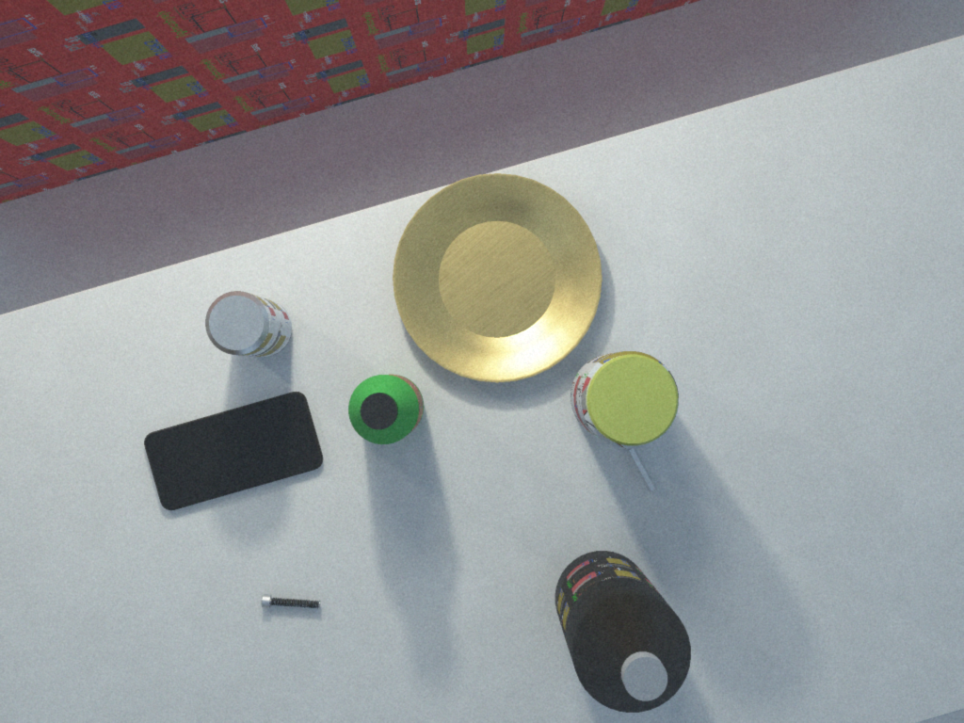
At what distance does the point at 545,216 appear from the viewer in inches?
46.05

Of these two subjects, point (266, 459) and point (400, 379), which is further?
point (266, 459)

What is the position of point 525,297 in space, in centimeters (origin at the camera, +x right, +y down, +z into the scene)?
(4.0, -6.0, 117.8)

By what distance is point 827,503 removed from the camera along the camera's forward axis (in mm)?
1180

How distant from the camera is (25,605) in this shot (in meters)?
1.179

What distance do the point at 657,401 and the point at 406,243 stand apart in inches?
11.22

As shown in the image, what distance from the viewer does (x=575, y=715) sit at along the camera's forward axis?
117.8 centimetres

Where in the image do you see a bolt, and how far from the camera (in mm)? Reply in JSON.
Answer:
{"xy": [289, 602], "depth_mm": 1170}

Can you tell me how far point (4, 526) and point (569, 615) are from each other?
0.538 metres

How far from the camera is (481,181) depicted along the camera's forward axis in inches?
45.67

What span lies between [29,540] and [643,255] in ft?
2.055

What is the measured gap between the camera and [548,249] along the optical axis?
117.8 centimetres

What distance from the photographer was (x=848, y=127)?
1.183 meters

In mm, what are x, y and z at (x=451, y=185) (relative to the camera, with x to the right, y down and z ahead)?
(-28, -159, 1158)

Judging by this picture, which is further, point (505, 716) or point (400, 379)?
point (505, 716)

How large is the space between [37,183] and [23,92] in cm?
46.5

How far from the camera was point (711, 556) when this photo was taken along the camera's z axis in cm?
118.0

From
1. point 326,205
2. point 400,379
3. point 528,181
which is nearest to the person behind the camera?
point 400,379
